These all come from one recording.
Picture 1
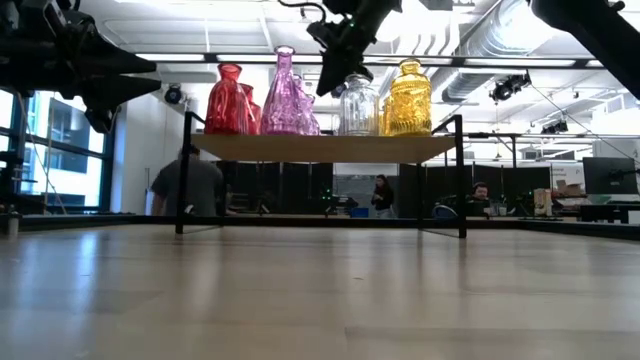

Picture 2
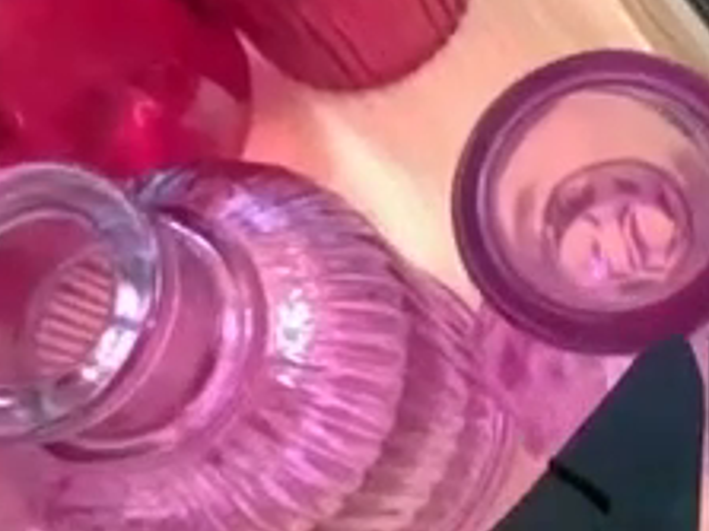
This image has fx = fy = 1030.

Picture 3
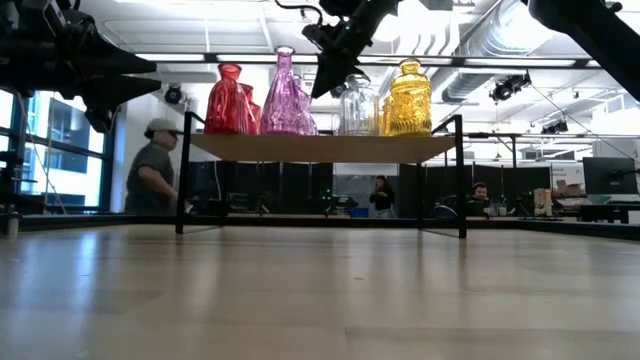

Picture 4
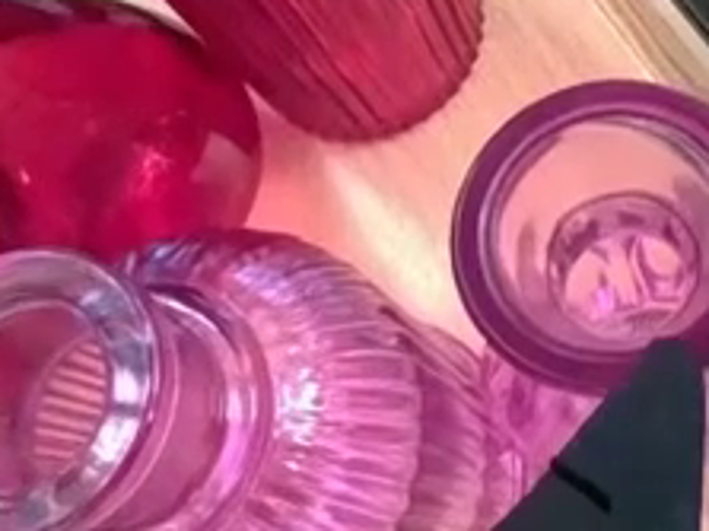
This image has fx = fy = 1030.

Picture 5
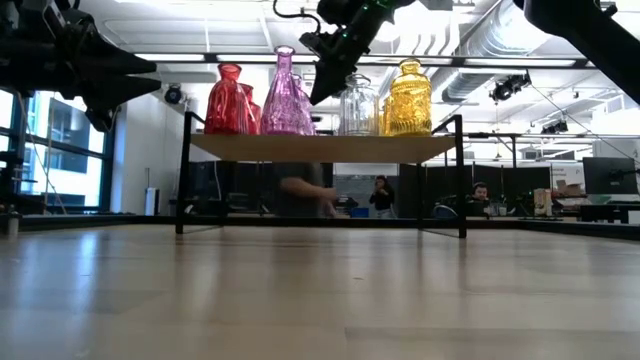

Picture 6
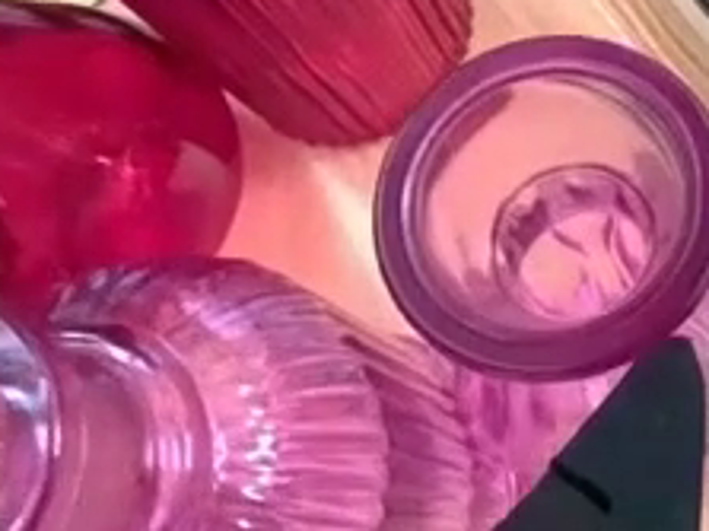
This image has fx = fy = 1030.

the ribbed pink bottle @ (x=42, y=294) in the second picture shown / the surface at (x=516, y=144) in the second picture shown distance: 56 mm
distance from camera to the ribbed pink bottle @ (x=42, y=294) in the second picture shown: 125 mm
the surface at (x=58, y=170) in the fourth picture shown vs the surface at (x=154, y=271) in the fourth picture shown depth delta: 79 mm
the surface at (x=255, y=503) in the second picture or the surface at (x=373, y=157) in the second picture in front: the surface at (x=255, y=503) in the second picture
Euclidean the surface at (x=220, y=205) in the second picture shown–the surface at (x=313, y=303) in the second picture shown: 19 mm
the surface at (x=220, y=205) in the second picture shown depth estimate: 146 mm
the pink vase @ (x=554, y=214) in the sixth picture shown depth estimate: 117 mm
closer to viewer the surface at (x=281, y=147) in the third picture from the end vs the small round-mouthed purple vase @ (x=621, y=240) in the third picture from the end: the small round-mouthed purple vase @ (x=621, y=240) in the third picture from the end
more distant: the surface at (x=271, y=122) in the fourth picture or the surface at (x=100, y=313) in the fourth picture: the surface at (x=271, y=122) in the fourth picture
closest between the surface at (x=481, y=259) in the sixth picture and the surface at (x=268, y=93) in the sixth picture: the surface at (x=481, y=259) in the sixth picture
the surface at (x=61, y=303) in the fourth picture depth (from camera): 116 mm
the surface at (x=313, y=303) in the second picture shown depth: 142 mm
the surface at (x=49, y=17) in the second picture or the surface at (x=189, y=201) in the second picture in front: the surface at (x=189, y=201) in the second picture
